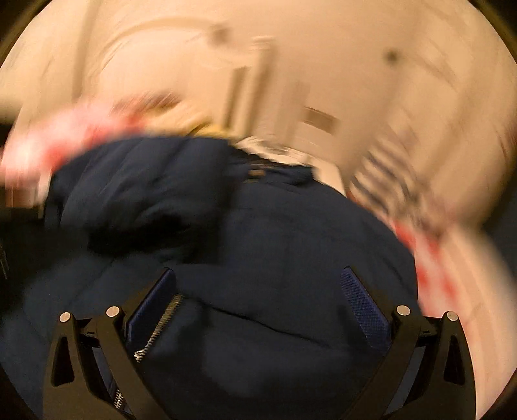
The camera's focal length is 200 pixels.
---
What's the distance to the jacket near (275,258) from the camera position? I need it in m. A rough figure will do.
Around 0.20 m.
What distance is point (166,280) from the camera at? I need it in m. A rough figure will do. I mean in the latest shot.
About 0.09 m from the camera.
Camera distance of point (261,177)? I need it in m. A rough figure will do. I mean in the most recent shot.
About 0.31 m.
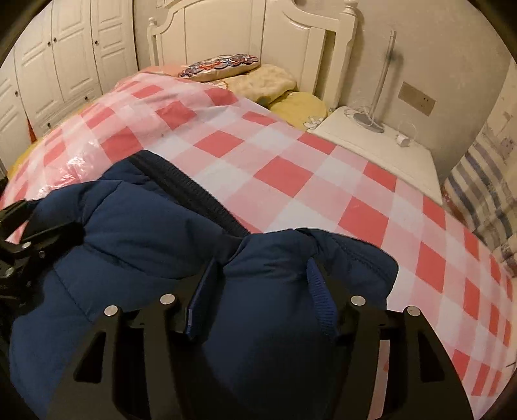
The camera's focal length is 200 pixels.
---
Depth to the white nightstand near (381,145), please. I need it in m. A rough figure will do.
It's roughly 0.60 m from the lens.
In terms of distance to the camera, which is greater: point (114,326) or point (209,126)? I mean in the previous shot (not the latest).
Point (209,126) is the more distant one.
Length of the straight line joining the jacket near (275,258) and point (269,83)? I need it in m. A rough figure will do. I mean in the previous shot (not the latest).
Around 0.98 m, point to point.
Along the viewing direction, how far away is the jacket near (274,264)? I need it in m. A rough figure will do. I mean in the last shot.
Depth: 0.11 m.
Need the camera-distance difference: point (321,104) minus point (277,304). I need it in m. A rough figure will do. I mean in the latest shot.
0.67 m farther.
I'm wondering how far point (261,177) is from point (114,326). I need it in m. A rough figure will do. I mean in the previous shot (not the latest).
They're about 0.29 m apart.
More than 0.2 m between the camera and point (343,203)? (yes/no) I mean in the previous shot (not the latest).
Yes
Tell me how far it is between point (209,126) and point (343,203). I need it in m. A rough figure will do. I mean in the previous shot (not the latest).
Approximately 0.95 m.
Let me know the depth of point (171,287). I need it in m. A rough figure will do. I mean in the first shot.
The depth is 0.10 m.
